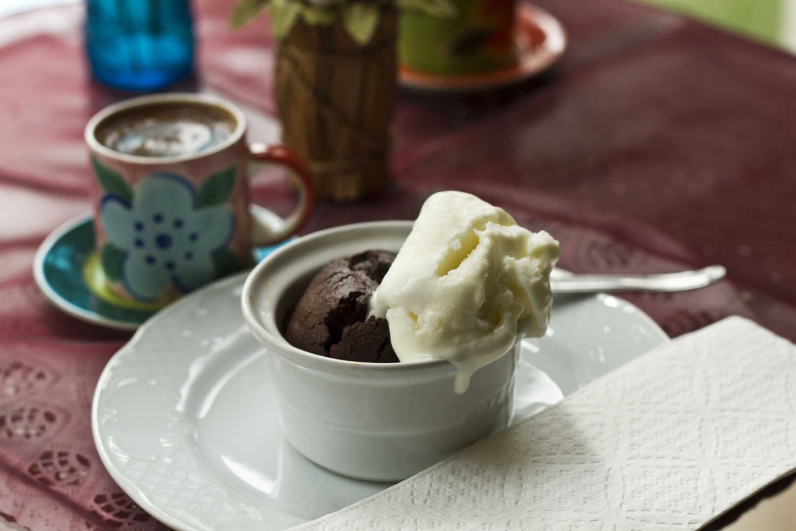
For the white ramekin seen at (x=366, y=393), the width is 88 millimeters.
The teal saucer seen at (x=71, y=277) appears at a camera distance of 485 millimeters.
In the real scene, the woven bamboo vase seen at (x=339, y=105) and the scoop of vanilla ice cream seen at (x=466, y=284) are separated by 176 millimeters, point to point.
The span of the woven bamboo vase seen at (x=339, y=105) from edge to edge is 51 millimeters.
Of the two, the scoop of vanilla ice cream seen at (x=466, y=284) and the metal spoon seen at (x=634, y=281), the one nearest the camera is the scoop of vanilla ice cream.
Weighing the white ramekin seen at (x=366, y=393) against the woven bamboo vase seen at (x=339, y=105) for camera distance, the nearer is the white ramekin.
